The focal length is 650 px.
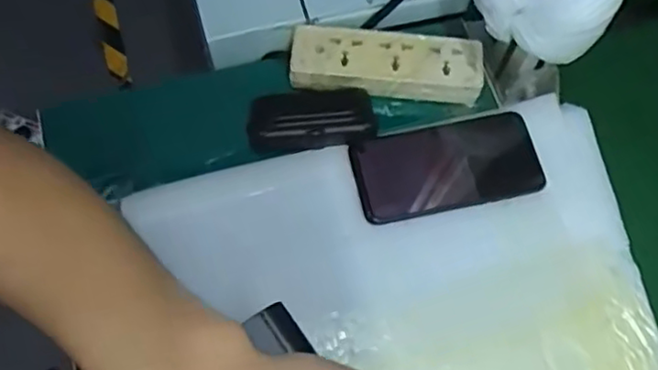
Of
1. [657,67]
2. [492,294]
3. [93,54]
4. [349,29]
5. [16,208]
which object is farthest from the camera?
[93,54]

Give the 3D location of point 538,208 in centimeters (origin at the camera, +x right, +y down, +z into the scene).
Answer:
(17.4, 1.9, 54.2)

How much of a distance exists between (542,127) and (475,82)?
70 millimetres

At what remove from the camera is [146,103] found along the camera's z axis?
0.572m

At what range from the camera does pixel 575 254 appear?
532 mm

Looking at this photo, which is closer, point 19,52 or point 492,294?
point 492,294

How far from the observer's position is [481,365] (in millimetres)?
498

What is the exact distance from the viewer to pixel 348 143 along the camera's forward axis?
1.832 feet

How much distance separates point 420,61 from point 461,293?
206mm

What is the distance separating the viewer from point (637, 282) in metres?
0.527

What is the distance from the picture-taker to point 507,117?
57.5 cm

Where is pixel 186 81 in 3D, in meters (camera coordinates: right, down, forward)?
(-0.127, -0.092, 0.578)

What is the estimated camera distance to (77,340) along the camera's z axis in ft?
0.904

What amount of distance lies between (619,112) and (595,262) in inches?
9.30

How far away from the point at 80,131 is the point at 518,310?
40.2cm

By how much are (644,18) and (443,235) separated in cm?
35.5

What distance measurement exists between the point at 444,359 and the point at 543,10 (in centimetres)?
27.0

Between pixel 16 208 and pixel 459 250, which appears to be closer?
pixel 16 208

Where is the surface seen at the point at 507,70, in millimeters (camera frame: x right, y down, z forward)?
(155, -100, 567)

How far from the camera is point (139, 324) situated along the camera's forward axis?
0.904 feet

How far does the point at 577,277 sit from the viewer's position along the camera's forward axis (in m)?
0.525

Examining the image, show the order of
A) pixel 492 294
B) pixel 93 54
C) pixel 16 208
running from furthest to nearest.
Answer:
1. pixel 93 54
2. pixel 492 294
3. pixel 16 208

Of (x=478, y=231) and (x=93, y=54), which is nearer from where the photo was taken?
(x=478, y=231)
